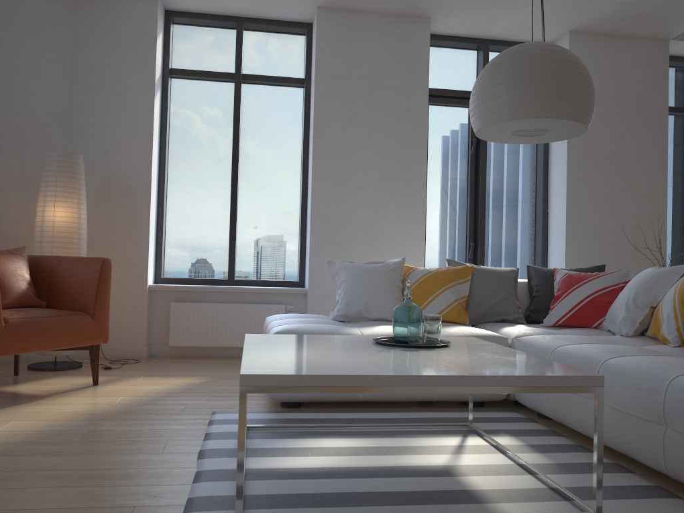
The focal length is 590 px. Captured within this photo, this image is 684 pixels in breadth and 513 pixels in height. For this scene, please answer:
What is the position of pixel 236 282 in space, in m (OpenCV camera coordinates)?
(-0.93, 0.23, 5.23)

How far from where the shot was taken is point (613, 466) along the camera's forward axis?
232 cm

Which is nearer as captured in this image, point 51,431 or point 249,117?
point 51,431

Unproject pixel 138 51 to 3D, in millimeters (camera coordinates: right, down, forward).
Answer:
(-1653, -1661, 4828)

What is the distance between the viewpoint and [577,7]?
4.93 meters

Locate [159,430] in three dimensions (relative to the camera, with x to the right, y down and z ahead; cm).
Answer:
(-83, 79, 268)

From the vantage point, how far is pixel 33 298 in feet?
11.6

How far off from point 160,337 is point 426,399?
2602mm

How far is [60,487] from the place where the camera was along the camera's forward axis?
6.44ft

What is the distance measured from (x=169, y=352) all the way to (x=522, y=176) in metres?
3.66

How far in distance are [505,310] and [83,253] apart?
118 inches

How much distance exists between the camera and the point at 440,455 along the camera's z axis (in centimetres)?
239

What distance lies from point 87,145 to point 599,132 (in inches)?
174

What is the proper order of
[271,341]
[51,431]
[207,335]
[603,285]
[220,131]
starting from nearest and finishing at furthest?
[271,341]
[51,431]
[603,285]
[207,335]
[220,131]

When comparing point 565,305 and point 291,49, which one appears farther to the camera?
point 291,49

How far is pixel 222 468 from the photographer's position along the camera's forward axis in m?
2.16

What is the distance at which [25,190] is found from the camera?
176 inches

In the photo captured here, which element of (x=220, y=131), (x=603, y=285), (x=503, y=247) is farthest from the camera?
(x=503, y=247)

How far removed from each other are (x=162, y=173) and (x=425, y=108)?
2354mm

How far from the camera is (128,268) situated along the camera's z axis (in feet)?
15.7

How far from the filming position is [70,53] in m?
4.74

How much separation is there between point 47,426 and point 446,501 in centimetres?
186

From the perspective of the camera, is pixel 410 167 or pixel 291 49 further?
pixel 291 49
